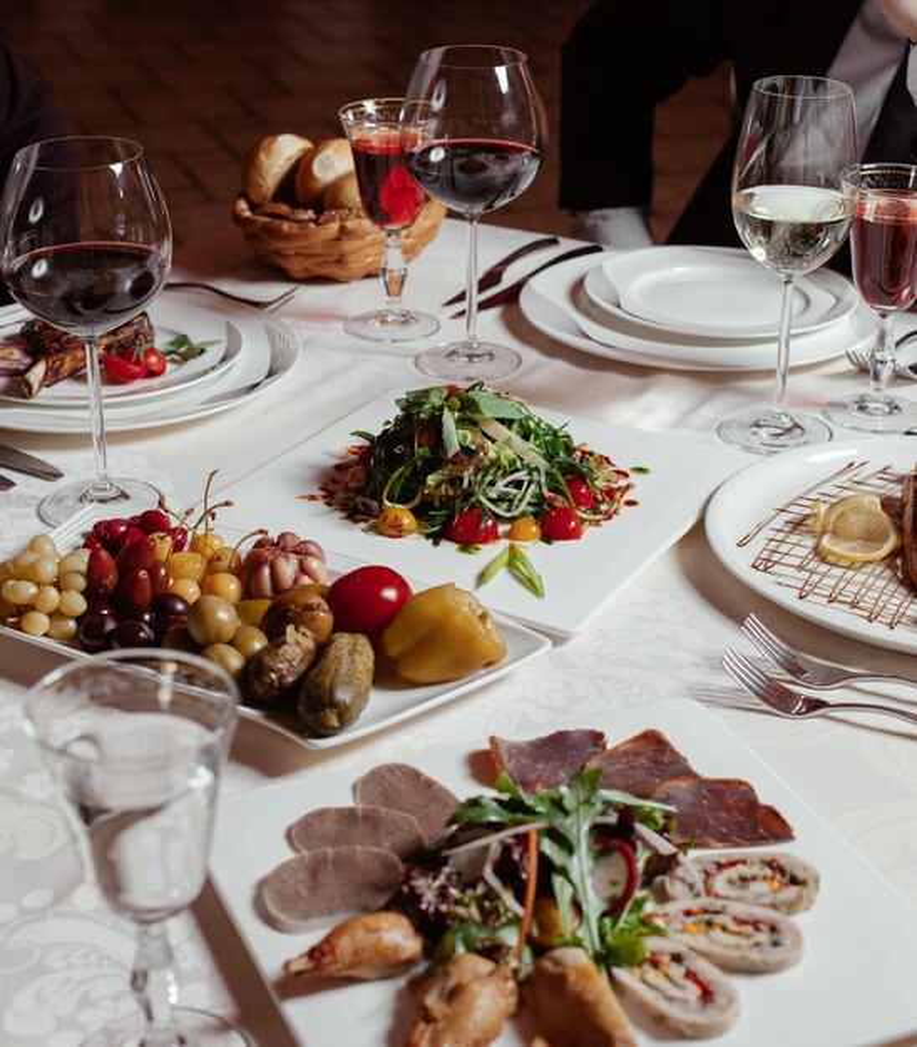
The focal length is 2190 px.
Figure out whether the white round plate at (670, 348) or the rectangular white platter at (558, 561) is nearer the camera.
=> rectangular white platter
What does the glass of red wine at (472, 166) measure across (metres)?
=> 0.08
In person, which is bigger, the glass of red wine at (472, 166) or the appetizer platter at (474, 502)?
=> appetizer platter
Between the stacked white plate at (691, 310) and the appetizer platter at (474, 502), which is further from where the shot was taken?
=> stacked white plate
